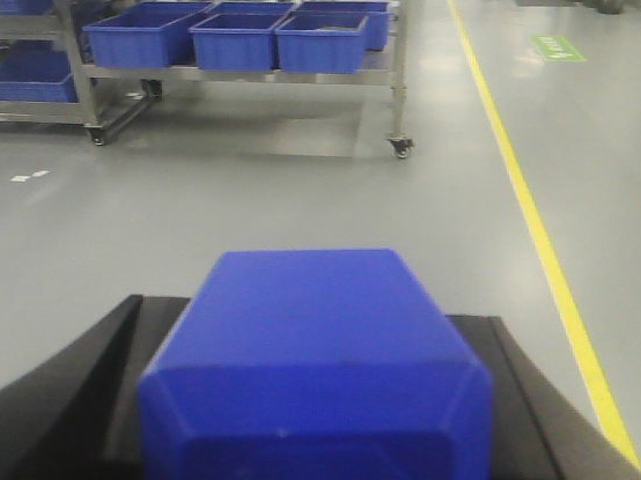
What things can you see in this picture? Blue bins, wheeled racks, floor markings, a blue object
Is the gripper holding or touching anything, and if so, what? A blue, blocky object
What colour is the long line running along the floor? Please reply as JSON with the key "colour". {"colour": "yellow"}
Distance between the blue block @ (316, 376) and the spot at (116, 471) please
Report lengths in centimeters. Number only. 3.3
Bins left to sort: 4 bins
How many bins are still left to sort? 4 bins
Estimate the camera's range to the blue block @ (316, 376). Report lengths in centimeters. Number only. 7.2
